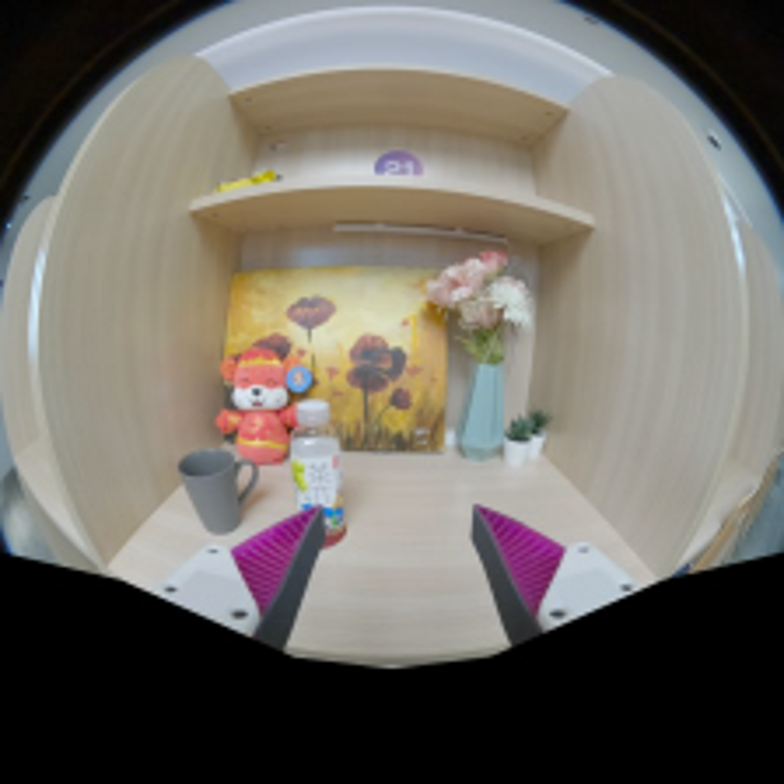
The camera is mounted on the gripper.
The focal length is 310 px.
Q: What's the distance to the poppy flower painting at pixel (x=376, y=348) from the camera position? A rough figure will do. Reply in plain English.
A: 634 millimeters.
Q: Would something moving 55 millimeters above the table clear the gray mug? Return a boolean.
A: False
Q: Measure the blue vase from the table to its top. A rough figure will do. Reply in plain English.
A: It stands 193 millimeters high.
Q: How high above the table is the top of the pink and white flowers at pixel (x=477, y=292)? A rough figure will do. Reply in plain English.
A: Its top is 399 millimeters up.
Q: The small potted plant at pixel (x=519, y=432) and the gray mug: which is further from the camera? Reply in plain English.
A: The small potted plant is farther.
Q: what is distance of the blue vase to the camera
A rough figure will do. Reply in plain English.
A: The blue vase sits about 595 millimeters away.
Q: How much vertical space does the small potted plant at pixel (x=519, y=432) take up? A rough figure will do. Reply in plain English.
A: Its top is 94 millimeters up.
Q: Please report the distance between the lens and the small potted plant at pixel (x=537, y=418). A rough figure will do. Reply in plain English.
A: Its depth is about 621 millimeters.
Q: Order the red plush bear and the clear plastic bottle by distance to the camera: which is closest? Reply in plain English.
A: The clear plastic bottle sits closer.
